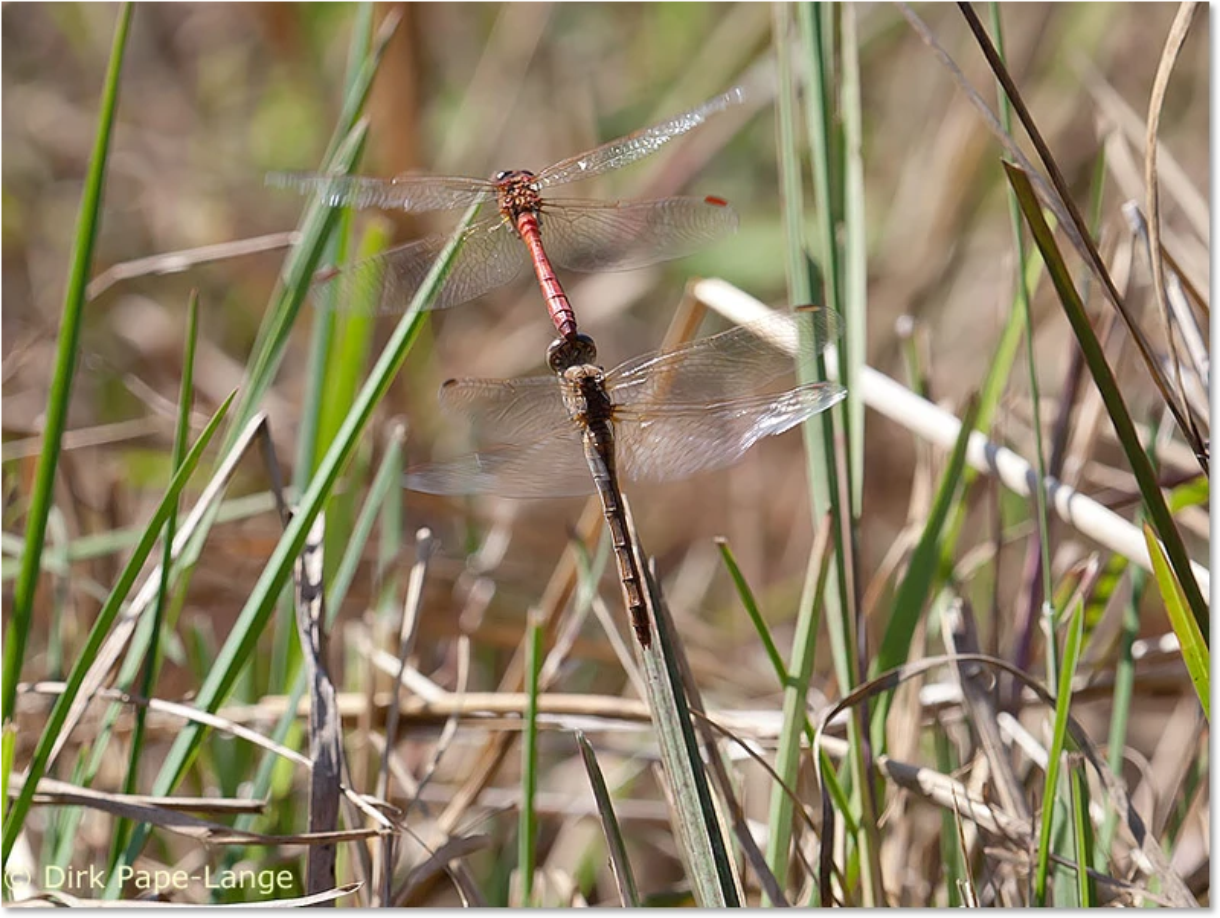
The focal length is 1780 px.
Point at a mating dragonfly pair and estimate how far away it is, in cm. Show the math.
Position in the image: (584, 400)
Edge pixels: (273, 176), (740, 455)
Apparent span = √((740 - 273)² + (455 - 176)²) = 544 px
True span ≈ 6.7 cm
Distance = focal length × true span / apparent span = 1780 × 6.7 / 544 = 21.9 cm
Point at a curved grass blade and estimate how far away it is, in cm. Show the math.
Position in the image: (296, 529)
Edge pixels: (107, 889), (473, 206)
Apparent span = √((473 - 107)² + (889 - 206)²) = 775 px
True span ≈ 8.5 cm
Distance = focal length × true span / apparent span = 1780 × 8.5 / 775 = 19.5 cm
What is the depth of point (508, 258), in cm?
23.3
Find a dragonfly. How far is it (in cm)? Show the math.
Position in the image: (523, 224)
Edge pixels: (317, 279), (725, 202)
Apparent span = √((725 - 317)² + (279 - 202)²) = 415 px
True span ≈ 5.5 cm
Distance = focal length × true span / apparent span = 1780 × 5.5 / 415 = 23.6 cm
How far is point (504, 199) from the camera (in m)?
0.23
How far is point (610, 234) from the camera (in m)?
0.24
